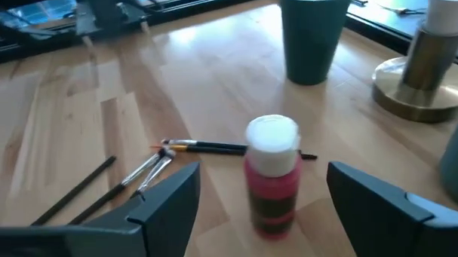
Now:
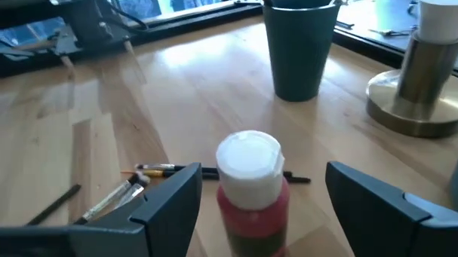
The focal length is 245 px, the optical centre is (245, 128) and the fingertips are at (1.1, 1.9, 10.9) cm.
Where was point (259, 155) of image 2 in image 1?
[280, 134]
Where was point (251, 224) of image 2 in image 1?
[269, 188]
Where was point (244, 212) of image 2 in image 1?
[265, 178]
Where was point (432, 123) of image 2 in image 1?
[432, 109]
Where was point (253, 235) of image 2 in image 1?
[270, 197]
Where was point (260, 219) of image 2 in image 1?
[277, 185]
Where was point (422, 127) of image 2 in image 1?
[422, 113]
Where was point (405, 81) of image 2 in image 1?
[410, 69]
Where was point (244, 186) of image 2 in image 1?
[266, 157]
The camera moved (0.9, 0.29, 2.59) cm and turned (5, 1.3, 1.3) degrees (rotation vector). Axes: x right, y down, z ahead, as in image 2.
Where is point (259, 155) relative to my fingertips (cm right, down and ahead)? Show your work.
Match in image 1: (280, 134)
Lens distortion: small
Corrected for the turn = (280, 134) rotated by (-5, -1.3, -1.3) degrees = (275, 155)
Parallax in x = 275 - 259 = 16 px
Pixels from centre = 275 - 245 = 30 px
Depth = (focal length * move right - pixels from centre * move ahead) / parallax = (245 * 0.9 - 30 * 2.59) / 16 = (220.5 - 77.7) / 16 = 142.8 / 16 = 8.9 cm
Right of the camera = (x - centre x) * depth / focal length = (259 - 245) * 8.9 / 245 = 0.5 cm
Down from the camera = (y - centre y) * depth / focal length = (155 - 128) * 8.9 / 245 = 1.0 cm
Offset = (right, down, depth) - fingertips = (0.5, 1.0, 8.9) - (1.1, 1.9, 10.9) = (-0.6, -0.9, -2.0) cm
Would closing now pinch that exact spot? maybe
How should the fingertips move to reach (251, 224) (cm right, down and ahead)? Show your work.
Match in image 1: (269, 188)
Lens distortion: small
Corrected for the turn = (269, 188) rotated by (-5, -1.3, -1.3) degrees = (266, 211)
Parallax in x = 266 - 251 = 15 px
Pixels from centre = 266 - 245 = 21 px
Depth = (focal length * move right - pixels from centre * move ahead) / parallax = (245 * 0.9 - 21 * 2.59) / 15 = (220.5 - 54.39) / 15 = 166.11 / 15 = 11.1 cm
Right of the camera = (x - centre x) * depth / focal length = (251 - 245) * 11.1 / 245 = 0.3 cm
Down from the camera = (y - centre y) * depth / focal length = (224 - 128) * 11.1 / 245 = 4.3 cm
Offset = (right, down, depth) - fingertips = (0.3, 4.3, 11.1) - (1.1, 1.9, 10.9) = (-0.8, 2.4, 0.2) cm
Would closing now pinch that exact spot? no
